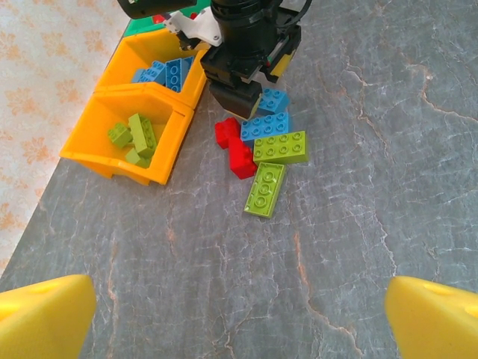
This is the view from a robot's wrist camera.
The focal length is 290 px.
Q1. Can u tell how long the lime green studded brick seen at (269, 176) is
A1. Around 6.5 centimetres.

